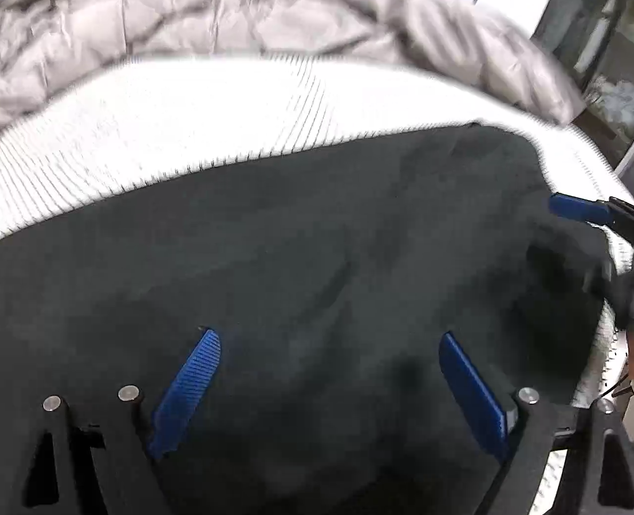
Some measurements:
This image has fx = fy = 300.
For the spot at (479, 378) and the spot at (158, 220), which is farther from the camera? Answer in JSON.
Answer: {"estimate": "spot at (158, 220)"}
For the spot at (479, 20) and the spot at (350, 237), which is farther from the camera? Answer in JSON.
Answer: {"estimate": "spot at (479, 20)"}
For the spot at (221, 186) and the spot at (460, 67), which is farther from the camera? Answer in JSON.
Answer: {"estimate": "spot at (460, 67)"}
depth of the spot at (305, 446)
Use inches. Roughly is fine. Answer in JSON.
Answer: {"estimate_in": 4}
